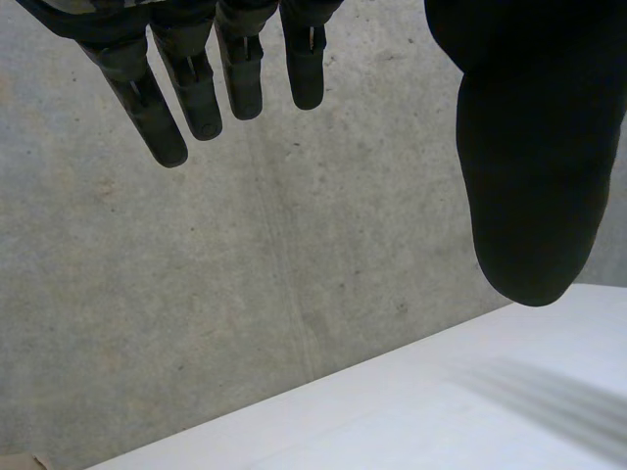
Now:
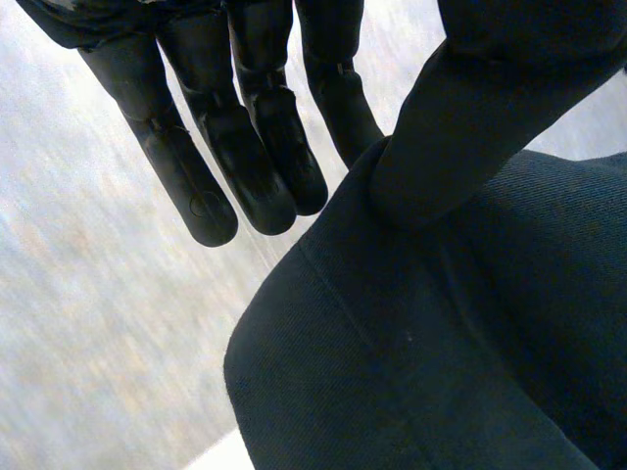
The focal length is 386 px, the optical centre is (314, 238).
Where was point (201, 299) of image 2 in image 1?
[203, 283]
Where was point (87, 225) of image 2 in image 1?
[117, 180]
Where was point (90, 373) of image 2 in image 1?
[75, 323]
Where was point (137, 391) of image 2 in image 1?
[114, 354]
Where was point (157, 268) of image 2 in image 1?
[170, 241]
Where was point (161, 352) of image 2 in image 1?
[148, 324]
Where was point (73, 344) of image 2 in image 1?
[68, 290]
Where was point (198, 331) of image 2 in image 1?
[190, 314]
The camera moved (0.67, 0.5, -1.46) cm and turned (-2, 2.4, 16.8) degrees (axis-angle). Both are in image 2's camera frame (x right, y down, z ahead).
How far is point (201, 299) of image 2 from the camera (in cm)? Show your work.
Match in image 1: (203, 283)
Lens distortion: small
With the camera's turn undone = (203, 283) rotated by (2, -2.4, -16.8) degrees = (202, 303)
Shift in y = 303 - 299 = 4 px, too small to triangulate
Depth by eye ≈ 65.3 cm
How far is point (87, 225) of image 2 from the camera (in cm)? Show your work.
Match in image 1: (117, 180)
Lens distortion: small
With the camera's turn undone = (117, 180) rotated by (2, -2.4, -16.8) degrees = (85, 228)
Shift in y = 228 - 225 = 3 px, too small to triangulate
Depth by eye ≈ 60.3 cm
